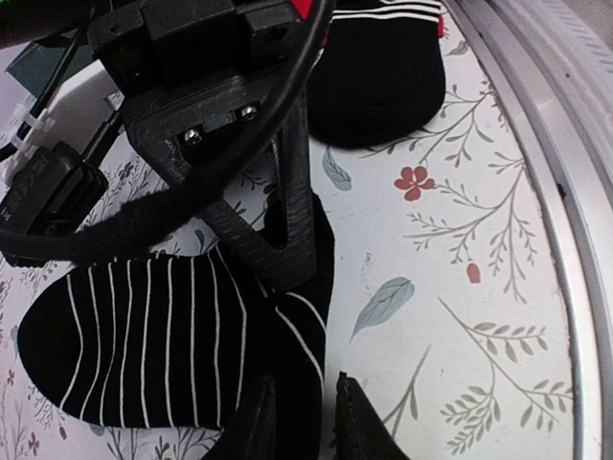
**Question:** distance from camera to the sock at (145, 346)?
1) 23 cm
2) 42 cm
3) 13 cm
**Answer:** 3) 13 cm

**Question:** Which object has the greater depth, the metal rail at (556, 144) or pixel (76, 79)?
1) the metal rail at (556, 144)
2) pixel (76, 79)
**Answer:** 1) the metal rail at (556, 144)

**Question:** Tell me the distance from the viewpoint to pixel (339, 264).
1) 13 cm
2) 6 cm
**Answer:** 1) 13 cm

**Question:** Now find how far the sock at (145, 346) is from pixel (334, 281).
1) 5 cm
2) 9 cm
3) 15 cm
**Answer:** 2) 9 cm

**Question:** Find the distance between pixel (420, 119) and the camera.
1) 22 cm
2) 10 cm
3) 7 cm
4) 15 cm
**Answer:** 4) 15 cm

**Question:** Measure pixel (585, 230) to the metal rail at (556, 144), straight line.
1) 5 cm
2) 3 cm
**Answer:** 1) 5 cm

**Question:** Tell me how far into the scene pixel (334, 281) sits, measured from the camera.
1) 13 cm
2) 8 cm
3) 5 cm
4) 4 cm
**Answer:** 1) 13 cm

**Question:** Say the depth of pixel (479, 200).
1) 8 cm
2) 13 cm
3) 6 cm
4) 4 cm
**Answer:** 2) 13 cm

